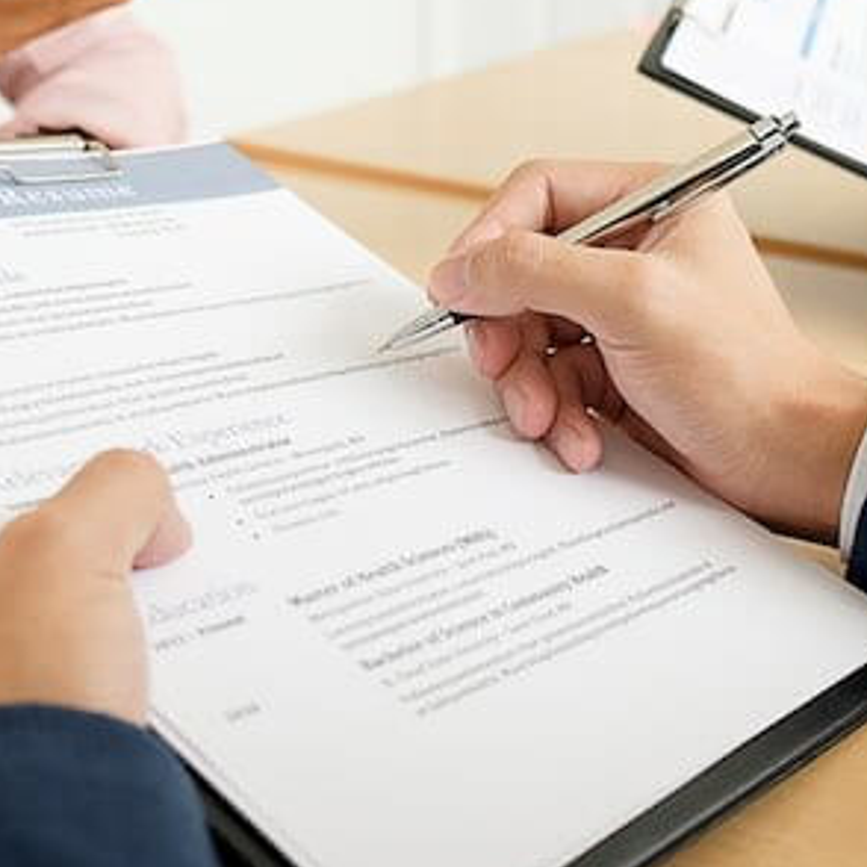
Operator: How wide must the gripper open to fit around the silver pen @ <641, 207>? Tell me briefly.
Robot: A gripper closing on the silver pen @ <641, 207> needs an opening of about 11 millimetres.
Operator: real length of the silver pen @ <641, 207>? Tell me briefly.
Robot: Taking its longest dimension, the silver pen @ <641, 207> measures about 146 millimetres.
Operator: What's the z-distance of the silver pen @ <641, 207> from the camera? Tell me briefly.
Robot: In camera coordinates, the silver pen @ <641, 207> has a depth of 762 millimetres.
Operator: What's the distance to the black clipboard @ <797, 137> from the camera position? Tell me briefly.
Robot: In camera coordinates, the black clipboard @ <797, 137> has a depth of 867 millimetres.
